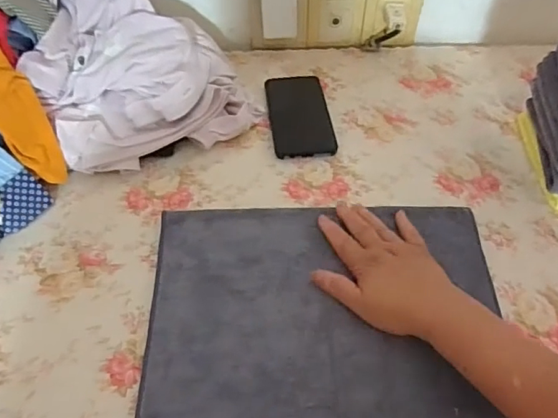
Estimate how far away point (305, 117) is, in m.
0.64
